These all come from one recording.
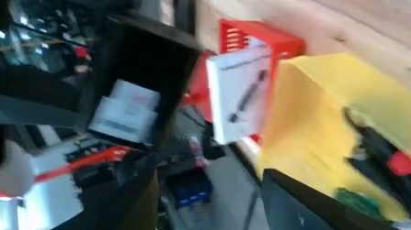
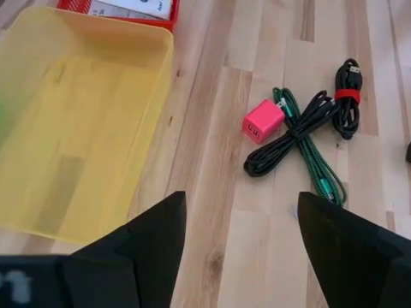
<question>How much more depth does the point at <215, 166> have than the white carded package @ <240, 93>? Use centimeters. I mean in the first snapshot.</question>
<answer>292.2 centimetres</answer>
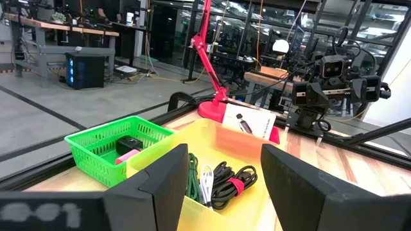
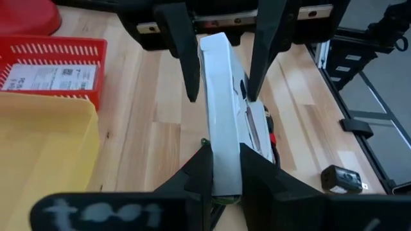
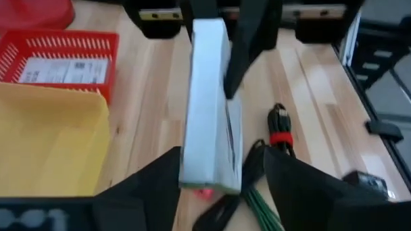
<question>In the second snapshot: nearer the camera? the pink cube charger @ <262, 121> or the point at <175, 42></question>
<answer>The pink cube charger @ <262, 121></answer>
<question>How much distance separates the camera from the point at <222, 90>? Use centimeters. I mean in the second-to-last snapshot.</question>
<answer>10.5 centimetres</answer>
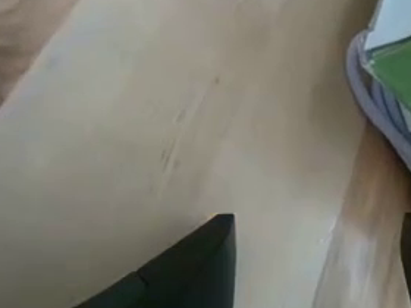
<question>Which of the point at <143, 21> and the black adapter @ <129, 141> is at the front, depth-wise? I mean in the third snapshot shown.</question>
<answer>The black adapter @ <129, 141></answer>
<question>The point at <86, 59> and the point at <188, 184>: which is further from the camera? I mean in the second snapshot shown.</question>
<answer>The point at <86, 59></answer>
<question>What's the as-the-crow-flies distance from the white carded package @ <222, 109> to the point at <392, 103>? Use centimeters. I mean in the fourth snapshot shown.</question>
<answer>255.6 centimetres</answer>
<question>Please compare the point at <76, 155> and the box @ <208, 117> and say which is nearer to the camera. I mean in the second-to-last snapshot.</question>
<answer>The box @ <208, 117></answer>
